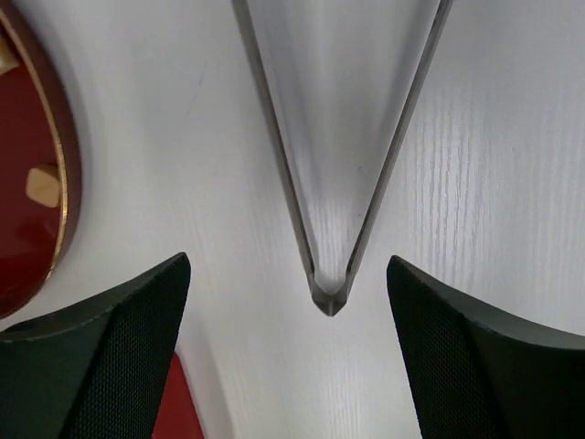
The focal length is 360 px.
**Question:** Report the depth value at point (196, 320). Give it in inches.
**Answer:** 11.0 inches.

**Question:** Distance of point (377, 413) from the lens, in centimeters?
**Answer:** 27.8 centimeters.

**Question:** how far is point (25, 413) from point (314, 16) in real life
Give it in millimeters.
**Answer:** 207 millimeters.

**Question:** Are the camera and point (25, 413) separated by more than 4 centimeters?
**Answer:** Yep.

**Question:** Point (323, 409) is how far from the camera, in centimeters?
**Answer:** 28.6 centimeters.

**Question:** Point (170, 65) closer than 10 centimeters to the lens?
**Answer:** Nope.

